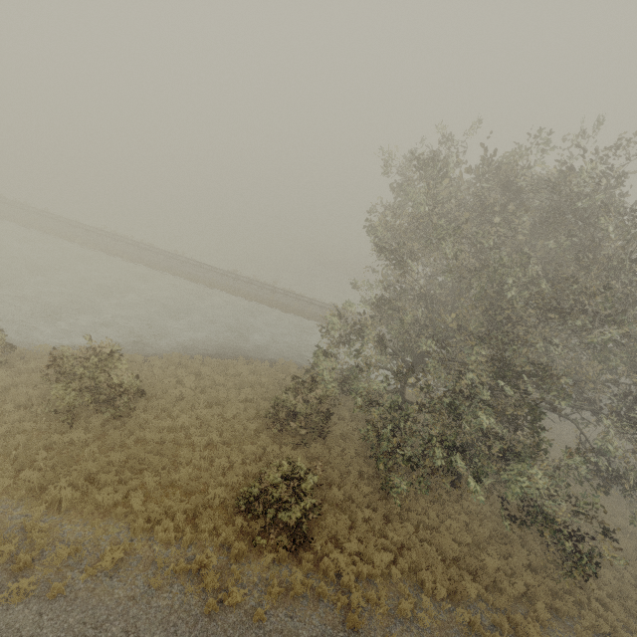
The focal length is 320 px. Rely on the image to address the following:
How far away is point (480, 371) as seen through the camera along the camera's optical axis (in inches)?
439

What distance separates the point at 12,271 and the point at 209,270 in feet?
50.8

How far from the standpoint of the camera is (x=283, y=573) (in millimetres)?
9883

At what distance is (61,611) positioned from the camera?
7562 millimetres

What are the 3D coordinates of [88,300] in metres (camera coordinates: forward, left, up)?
(22.14, 16.02, 1.28)

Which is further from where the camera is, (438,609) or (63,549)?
(438,609)

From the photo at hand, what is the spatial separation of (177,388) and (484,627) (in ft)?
48.7

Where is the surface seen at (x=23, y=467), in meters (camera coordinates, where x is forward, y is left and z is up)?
(10.32, 9.56, -4.82)

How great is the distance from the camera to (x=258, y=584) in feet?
30.9

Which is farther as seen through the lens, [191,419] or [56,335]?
[56,335]

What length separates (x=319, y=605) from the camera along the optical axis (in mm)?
9461

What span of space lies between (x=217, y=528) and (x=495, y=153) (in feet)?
52.2

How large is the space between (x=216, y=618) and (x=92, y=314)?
18977mm

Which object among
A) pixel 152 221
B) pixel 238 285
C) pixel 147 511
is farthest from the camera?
pixel 152 221

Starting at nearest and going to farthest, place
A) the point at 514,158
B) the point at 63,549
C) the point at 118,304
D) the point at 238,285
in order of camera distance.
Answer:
the point at 63,549
the point at 514,158
the point at 118,304
the point at 238,285

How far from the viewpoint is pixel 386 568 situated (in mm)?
11328

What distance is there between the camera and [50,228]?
30391 mm

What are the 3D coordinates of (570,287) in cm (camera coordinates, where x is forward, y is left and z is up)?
(1014, -803, 100)

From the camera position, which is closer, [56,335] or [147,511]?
[147,511]
